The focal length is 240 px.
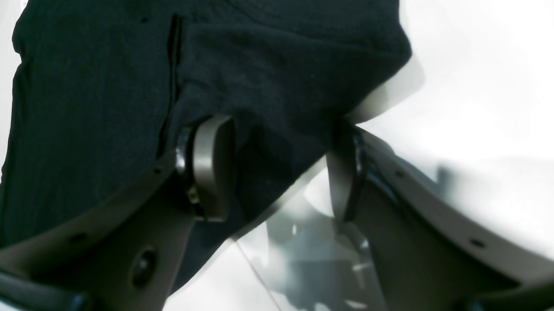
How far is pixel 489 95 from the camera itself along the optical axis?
119 mm

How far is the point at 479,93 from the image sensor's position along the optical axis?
0.394 ft

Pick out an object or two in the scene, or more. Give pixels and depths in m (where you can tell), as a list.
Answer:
- glossy worktop (476, 87): 0.121 m
- T-shirt (268, 65)

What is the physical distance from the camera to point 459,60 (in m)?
0.124

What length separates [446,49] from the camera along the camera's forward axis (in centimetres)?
12.6

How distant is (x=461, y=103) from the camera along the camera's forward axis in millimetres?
122
